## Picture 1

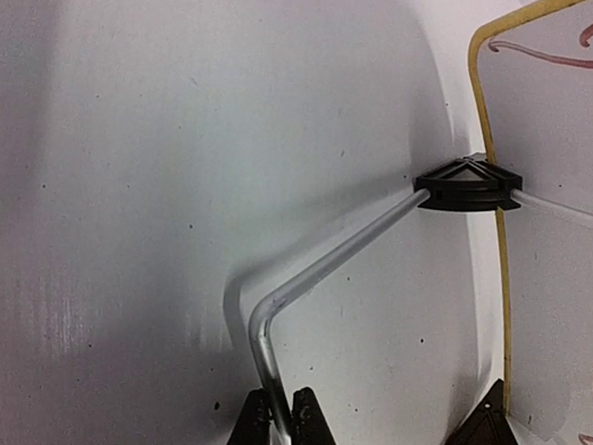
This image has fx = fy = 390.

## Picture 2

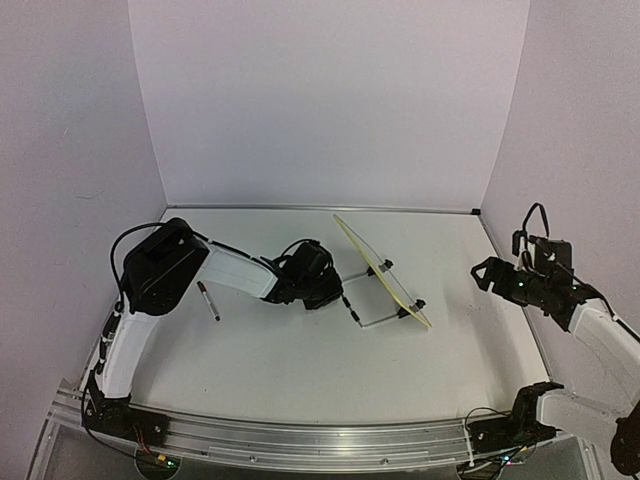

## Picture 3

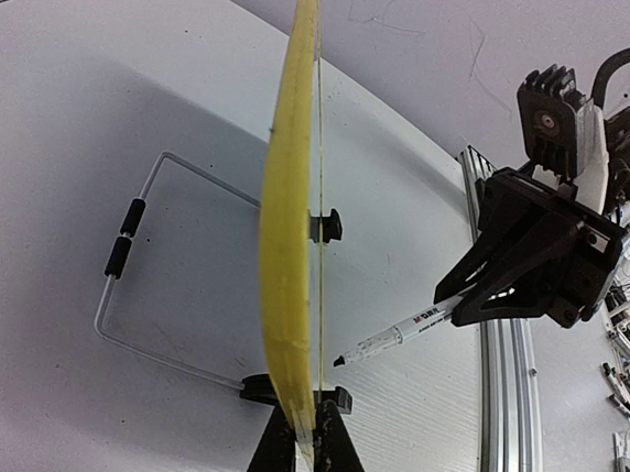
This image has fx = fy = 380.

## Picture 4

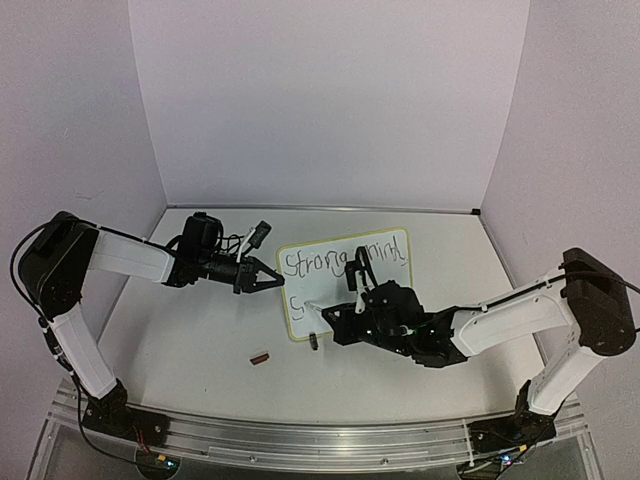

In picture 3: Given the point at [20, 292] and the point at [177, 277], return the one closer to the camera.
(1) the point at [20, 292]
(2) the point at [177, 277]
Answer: 1
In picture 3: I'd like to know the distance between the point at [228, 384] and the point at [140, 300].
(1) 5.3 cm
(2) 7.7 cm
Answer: 2
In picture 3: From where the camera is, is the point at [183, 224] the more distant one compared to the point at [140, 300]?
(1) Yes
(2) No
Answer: 1
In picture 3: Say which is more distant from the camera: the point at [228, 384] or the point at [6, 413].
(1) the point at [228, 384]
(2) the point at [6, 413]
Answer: 1
